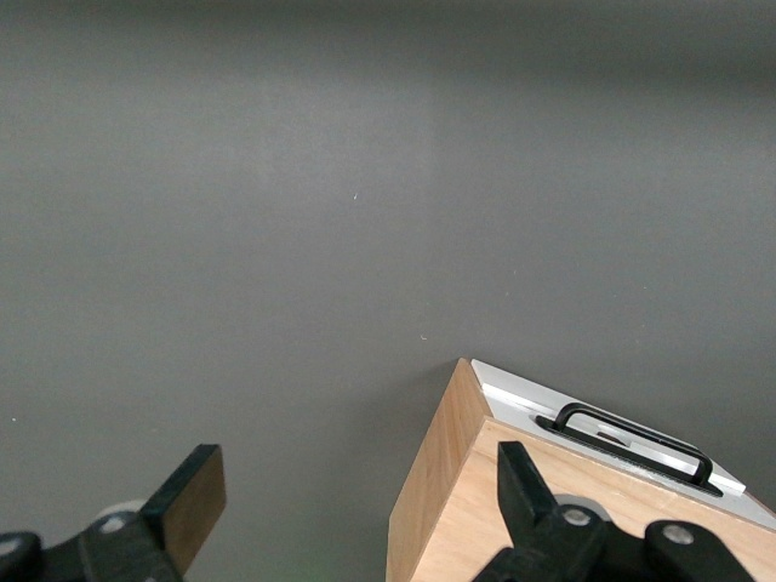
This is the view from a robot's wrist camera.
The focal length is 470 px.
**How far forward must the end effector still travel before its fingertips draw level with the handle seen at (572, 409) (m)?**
That'd be 0.303 m.

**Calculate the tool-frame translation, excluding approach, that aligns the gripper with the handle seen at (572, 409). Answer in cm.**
It's 19.3 cm right and 7.9 cm down.

